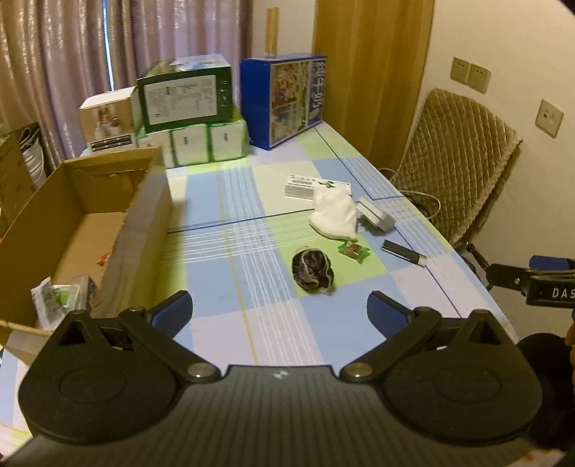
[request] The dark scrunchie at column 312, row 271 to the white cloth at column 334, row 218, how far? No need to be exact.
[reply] 130 millimeters
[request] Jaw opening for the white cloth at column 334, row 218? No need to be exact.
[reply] 73 millimeters
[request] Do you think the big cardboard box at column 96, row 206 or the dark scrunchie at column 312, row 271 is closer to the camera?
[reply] the dark scrunchie
